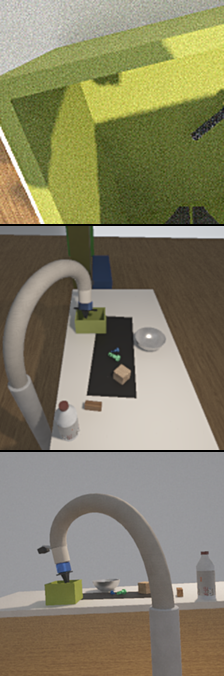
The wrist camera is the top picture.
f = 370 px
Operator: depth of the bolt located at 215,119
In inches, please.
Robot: 8.3 in
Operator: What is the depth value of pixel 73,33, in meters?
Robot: 0.221 m
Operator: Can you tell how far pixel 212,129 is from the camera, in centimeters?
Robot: 22.0 cm
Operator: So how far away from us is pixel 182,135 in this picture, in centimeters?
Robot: 22.4 cm
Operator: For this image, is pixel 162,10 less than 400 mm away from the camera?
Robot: yes
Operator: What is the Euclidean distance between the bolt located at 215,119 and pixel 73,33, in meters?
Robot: 0.095 m
